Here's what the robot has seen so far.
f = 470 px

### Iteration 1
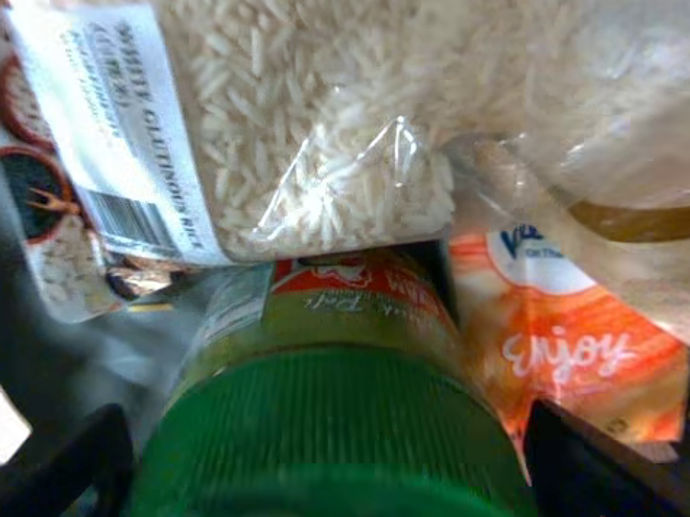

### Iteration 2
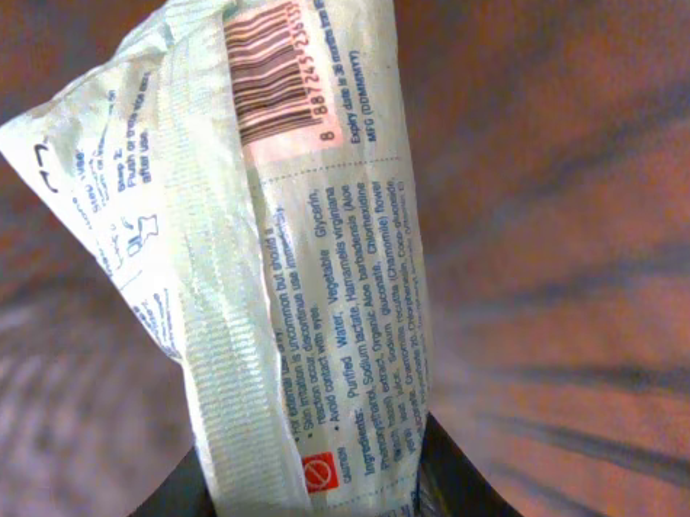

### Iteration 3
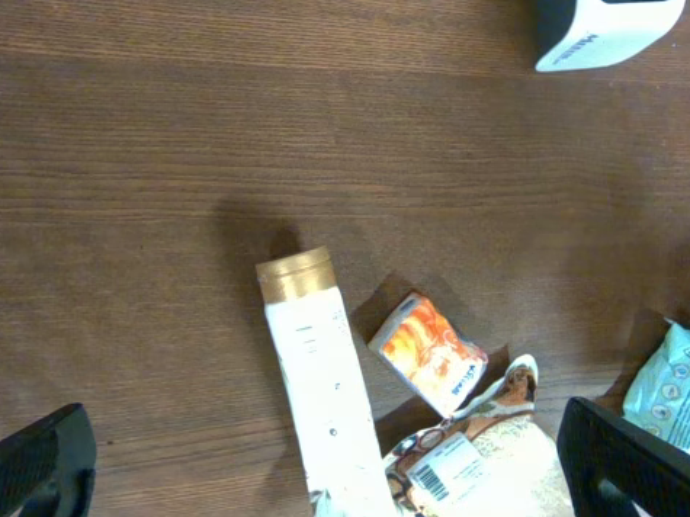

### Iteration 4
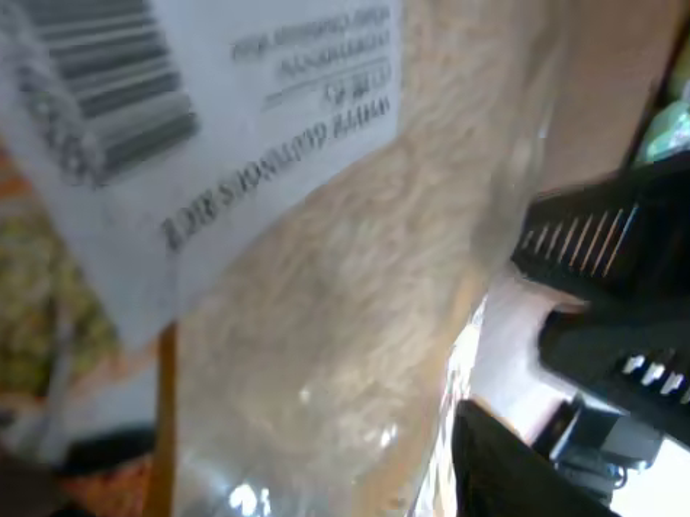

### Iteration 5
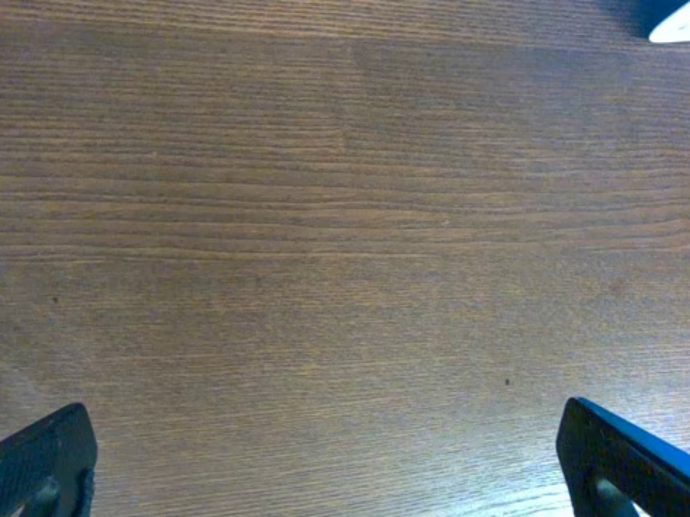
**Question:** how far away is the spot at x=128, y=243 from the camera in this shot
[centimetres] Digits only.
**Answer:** 20.9

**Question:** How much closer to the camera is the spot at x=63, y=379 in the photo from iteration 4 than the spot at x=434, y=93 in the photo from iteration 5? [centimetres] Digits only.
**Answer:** 16.8

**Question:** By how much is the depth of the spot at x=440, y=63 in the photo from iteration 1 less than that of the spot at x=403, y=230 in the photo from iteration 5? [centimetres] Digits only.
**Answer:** 16.4

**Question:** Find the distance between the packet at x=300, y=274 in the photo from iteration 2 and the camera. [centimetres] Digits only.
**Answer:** 7.3

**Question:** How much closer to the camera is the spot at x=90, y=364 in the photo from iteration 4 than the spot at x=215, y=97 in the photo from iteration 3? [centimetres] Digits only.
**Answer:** 24.3

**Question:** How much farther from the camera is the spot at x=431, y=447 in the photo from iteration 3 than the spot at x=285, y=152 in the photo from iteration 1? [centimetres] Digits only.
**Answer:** 25.8

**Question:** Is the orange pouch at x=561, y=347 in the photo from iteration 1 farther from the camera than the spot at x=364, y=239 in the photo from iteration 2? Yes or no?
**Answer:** Yes.

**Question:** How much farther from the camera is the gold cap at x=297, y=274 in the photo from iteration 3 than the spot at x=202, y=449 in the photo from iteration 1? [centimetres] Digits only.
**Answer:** 22.0

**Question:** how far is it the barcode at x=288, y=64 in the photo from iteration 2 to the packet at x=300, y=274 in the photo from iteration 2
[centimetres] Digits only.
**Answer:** 3.6

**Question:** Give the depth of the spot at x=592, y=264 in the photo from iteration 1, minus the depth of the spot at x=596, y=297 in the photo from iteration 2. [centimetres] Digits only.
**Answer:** -26.0

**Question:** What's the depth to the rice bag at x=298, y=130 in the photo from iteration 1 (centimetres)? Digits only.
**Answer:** 7.5

